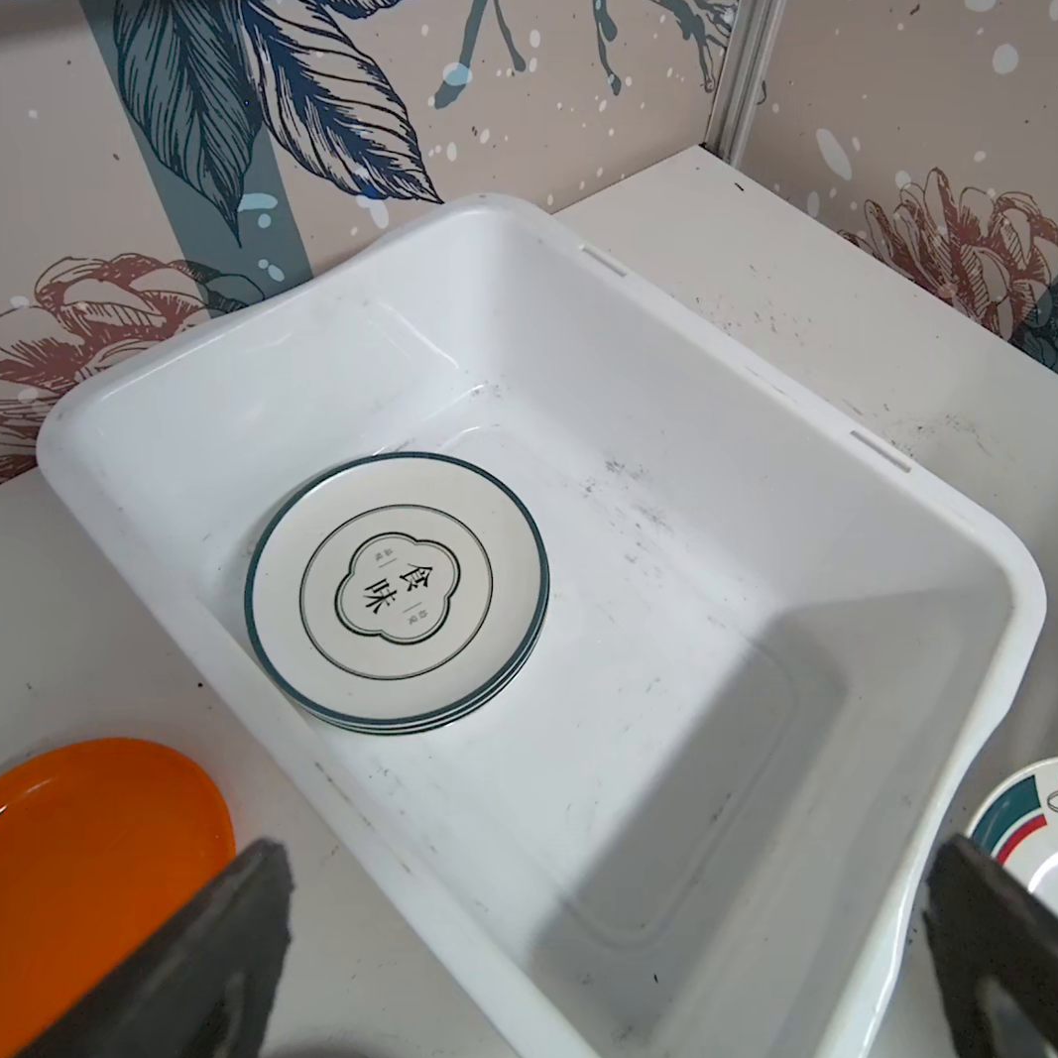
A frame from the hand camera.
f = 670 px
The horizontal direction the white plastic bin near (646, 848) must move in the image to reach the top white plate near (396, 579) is left.
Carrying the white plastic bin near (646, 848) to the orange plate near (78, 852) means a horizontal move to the left in the frame.
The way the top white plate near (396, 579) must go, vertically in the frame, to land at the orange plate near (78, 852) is down.
